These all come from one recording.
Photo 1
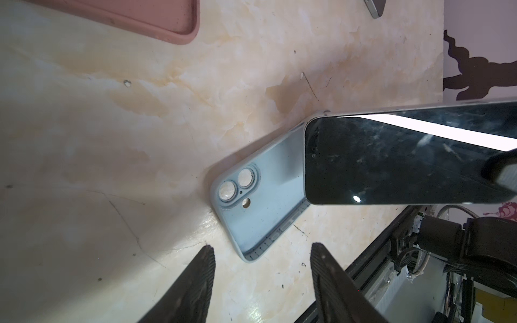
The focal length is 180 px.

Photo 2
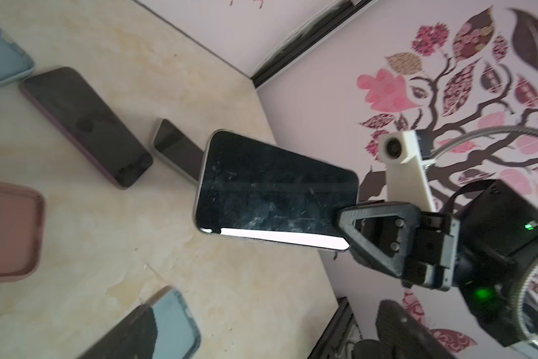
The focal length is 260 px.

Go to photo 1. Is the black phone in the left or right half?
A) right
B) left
A) right
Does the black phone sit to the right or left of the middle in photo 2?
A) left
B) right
A) left
